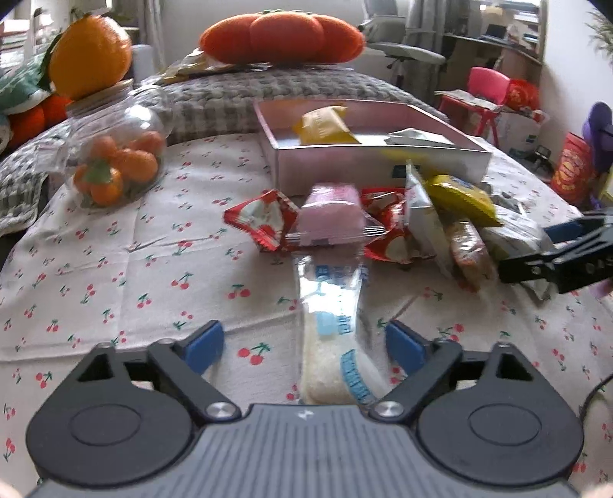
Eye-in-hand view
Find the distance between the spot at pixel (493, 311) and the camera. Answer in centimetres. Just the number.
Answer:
16.0
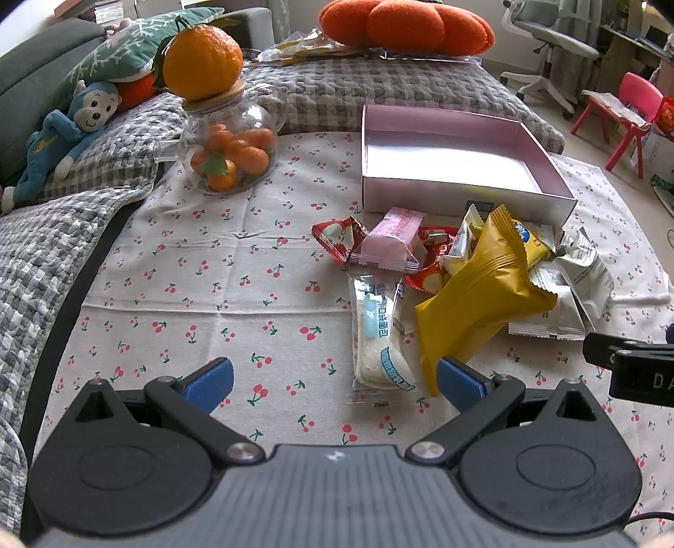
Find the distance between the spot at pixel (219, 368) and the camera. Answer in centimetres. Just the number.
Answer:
12.2
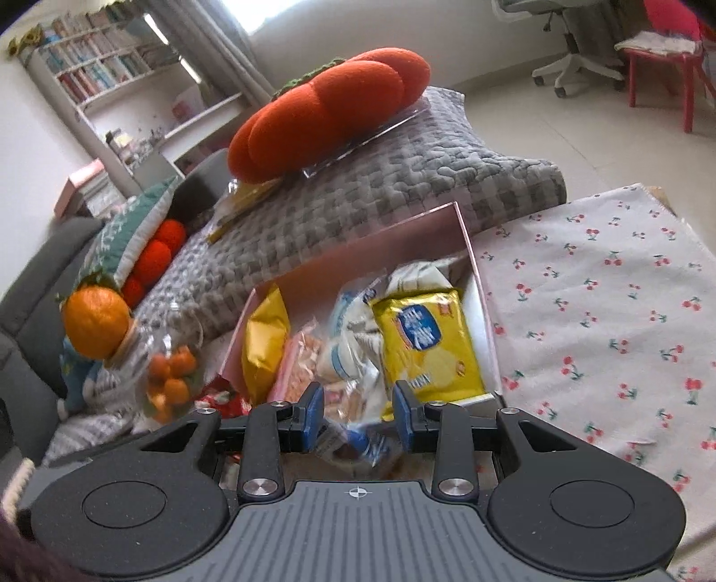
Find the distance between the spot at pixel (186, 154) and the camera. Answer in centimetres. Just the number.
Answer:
154.5
